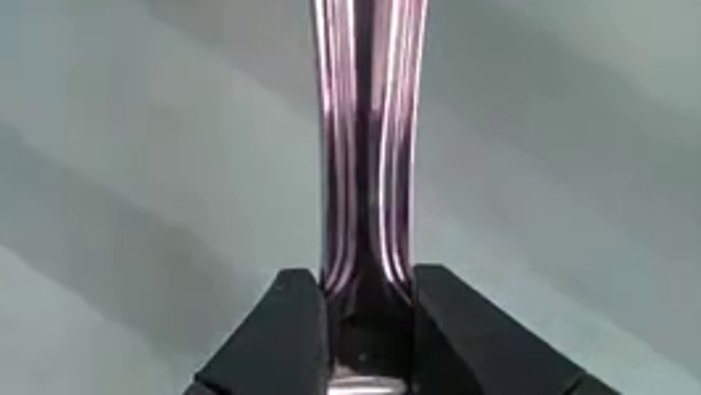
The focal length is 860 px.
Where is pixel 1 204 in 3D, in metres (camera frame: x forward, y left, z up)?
(0.128, 0.054, -0.001)

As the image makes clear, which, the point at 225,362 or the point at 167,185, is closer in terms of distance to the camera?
the point at 225,362

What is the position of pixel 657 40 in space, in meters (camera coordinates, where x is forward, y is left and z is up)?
(0.128, -0.045, 0.023)

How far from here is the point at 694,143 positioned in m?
0.130

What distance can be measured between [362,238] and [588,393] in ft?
0.112

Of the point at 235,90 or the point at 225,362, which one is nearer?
the point at 225,362

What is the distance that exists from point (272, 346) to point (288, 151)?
52mm

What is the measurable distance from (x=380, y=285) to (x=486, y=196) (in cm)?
3.6

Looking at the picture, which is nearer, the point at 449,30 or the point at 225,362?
the point at 225,362

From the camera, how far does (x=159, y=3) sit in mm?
125

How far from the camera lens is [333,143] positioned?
9.8 cm

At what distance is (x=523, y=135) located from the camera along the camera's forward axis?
12.9 centimetres

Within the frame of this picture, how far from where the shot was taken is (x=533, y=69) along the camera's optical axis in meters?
0.128

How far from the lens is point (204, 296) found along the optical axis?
0.131 m

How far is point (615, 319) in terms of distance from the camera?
13.3 cm

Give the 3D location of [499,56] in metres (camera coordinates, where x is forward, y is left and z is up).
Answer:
(0.128, -0.022, 0.021)

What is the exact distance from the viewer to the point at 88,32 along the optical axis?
0.410 feet

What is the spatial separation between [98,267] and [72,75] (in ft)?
0.098

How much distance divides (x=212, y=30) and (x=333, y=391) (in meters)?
0.057

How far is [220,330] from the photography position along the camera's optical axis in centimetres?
13.2

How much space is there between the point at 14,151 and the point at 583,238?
8.8cm
